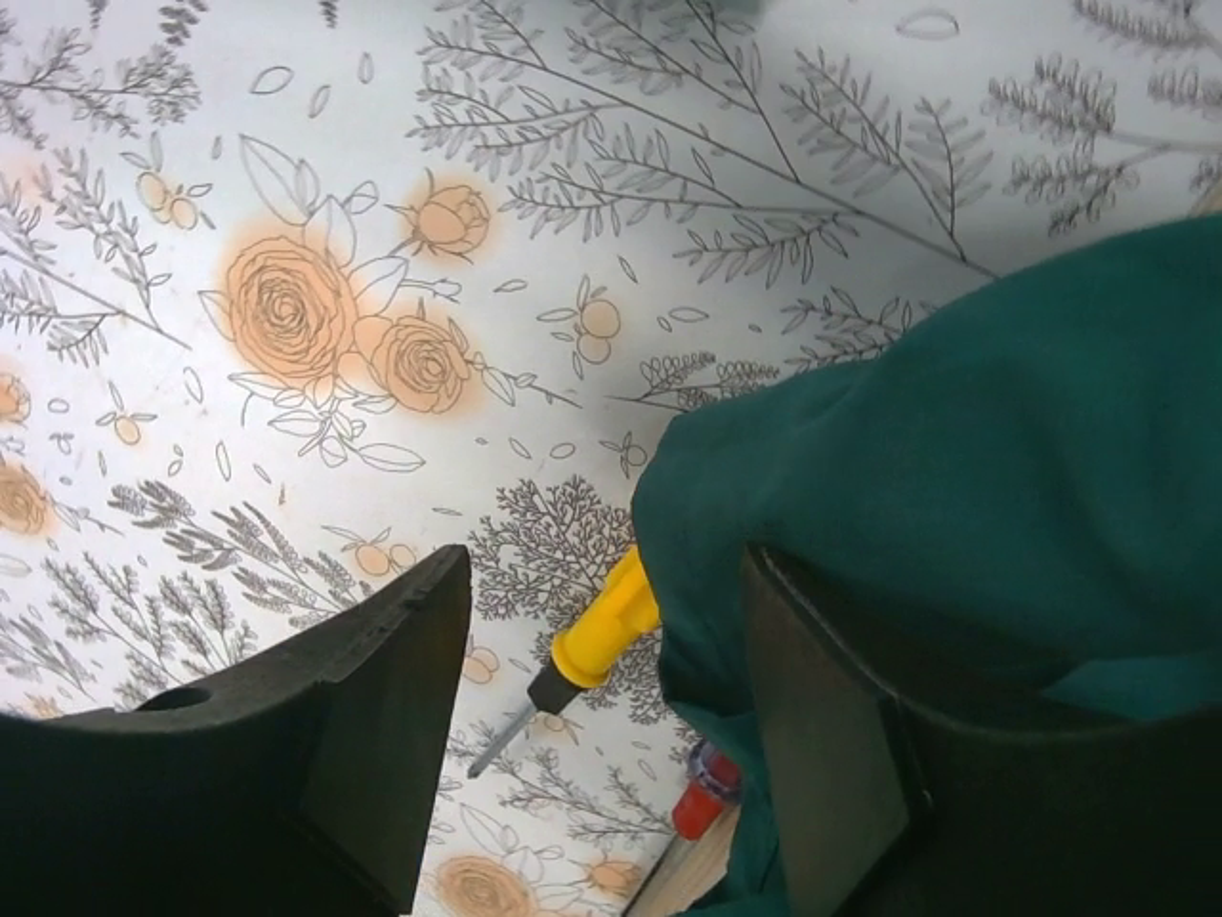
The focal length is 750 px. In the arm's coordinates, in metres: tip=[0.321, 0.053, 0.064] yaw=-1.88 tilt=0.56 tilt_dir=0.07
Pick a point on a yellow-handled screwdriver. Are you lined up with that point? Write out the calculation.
Yellow-handled screwdriver: at (621, 612)
Going straight down, the gripper lands at: (654, 469)
Offset right in the image ≈ -0.001 m
Offset up in the image ≈ -0.026 m
Image right, in the arm's axes = (cos(yaw), sin(yaw)) = (cos(-1.88), sin(-1.88)) = (-0.304, -0.953)
Image up, in the arm's axes = (-sin(yaw), cos(yaw)) = (0.953, -0.304)
Move = offset right * image right + offset up * image up = -0.001 * (-0.304, -0.953) + (-0.026) * (0.953, -0.304) = (-0.024, 0.009) m
Goal = tip + move = (0.321, 0.053) + (-0.024, 0.009) = (0.297, 0.062) m
Length of the move = sqrt((-0.024)^2 + 0.009^2) = 0.026 m
Lined up (within 0.02 m)? 0.026 >= 0.02, so no
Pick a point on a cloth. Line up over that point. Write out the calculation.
Cloth: at (1003, 482)
Going straight down, the gripper lands at: (654, 469)
Offset right in the image ≈ 0.066 m
Offset up in the image ≈ 0.028 m
Image right, in the arm's axes = (cos(yaw), sin(yaw)) = (cos(-1.88), sin(-1.88)) = (-0.304, -0.953)
Image up, in the arm's axes = (-sin(yaw), cos(yaw)) = (0.953, -0.304)
Move = offset right * image right + offset up * image up = 0.066 * (-0.304, -0.953) + 0.028 * (0.953, -0.304) = (0.007, -0.071) m
Goal = tip + move = (0.321, 0.053) + (0.007, -0.071) = (0.328, -0.018) m
Length of the move = sqrt(0.007^2 + (-0.071)^2) = 0.071 m
Already lined up (within 0.02 m)? 0.071 >= 0.02, so no
